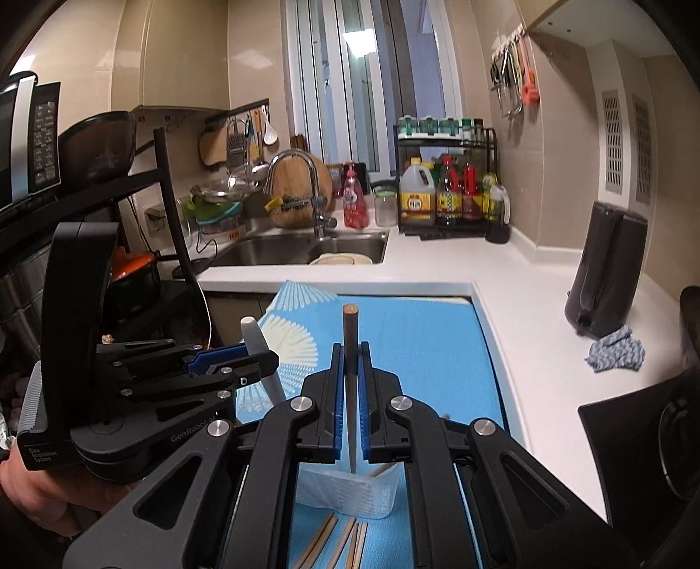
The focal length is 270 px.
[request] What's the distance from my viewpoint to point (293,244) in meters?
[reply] The camera is separated from point (293,244) by 1.120 metres.
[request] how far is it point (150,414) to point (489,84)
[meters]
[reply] The distance separating point (150,414) and point (489,84) is roughly 1.280 metres.
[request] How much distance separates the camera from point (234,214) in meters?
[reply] Seen from the camera, point (234,214) lies at a depth of 1.114 metres.
